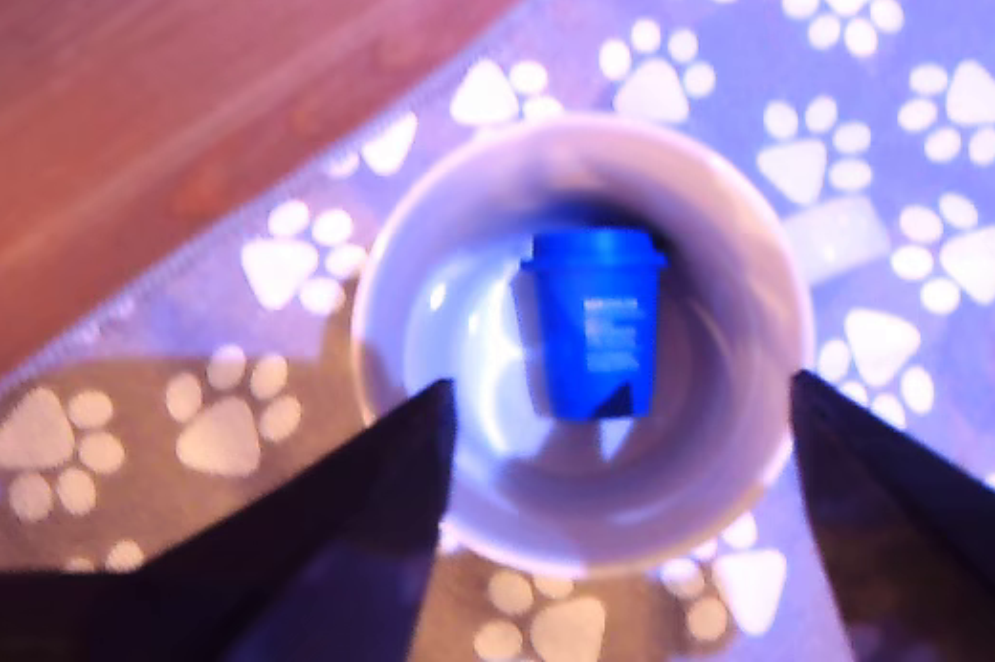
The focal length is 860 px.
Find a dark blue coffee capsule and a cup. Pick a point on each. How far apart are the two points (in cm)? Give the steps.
Dark blue coffee capsule: at (596, 322), depth ≈ 19.4 cm
Cup: at (393, 270), depth ≈ 15.8 cm
Gap across the image ≈ 4.0 cm
Depth gap = 19.4 − 15.8 = 3.6 cm
Distance = √(gap across the image² + depth gap²) = √(4.0² + 3.6²) = 5.4 cm
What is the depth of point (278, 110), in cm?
24.4
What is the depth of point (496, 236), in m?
0.198
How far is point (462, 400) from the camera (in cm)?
21.2
